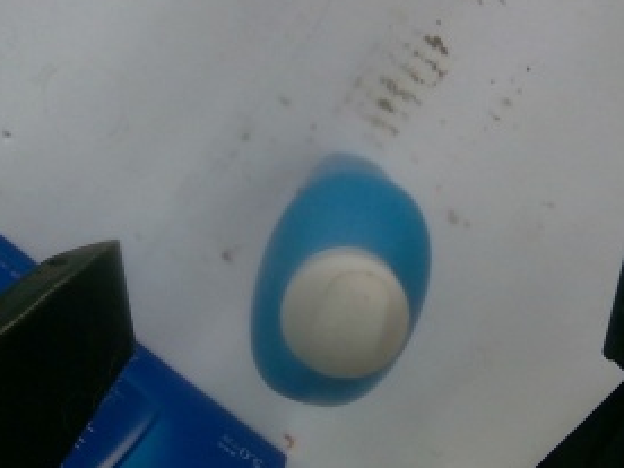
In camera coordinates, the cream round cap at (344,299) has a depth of 0.12 m.
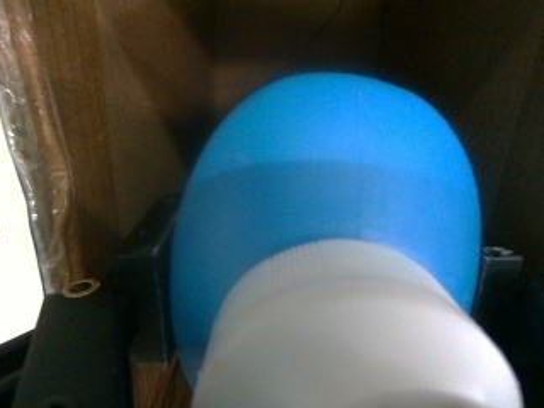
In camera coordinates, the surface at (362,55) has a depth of 0.21 m.
